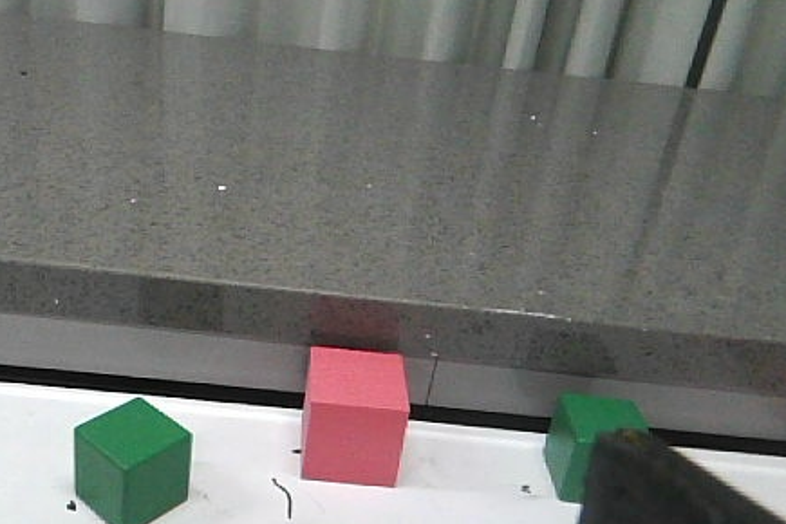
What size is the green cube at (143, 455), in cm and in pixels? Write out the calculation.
Physical size ~ 7.3 cm
Edge pixels: (77, 496), (185, 430)
Apparent size = sqrt((185 - 77)**2 + (496 - 430)**2) = 127 px
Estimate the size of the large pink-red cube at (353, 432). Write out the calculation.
Physical size ~ 8.0 cm
Edge pixels: (349, 481), (361, 351)
Apparent size = sqrt((361 - 349)**2 + (481 - 351)**2) = 131 px
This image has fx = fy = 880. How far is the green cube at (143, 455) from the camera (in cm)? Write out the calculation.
Distance from the camera = focal length * physical size / apparent size = 880 * 7.3 / 127 = 50.6 cm
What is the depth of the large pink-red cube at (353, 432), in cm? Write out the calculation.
Distance from the camera = focal length * physical size / apparent size = 880 * 8.0 / 131 = 53.7 cm
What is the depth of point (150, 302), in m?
0.57
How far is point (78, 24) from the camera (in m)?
1.10
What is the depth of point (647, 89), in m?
1.10
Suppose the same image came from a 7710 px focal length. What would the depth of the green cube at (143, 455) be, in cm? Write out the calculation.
Distance from the camera = focal length * physical size / apparent size = 7710 * 7.3 / 127 = 443.2 cm
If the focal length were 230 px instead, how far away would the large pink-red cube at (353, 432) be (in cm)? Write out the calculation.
Distance from the camera = focal length * physical size / apparent size = 230 * 8.0 / 131 = 14.0 cm
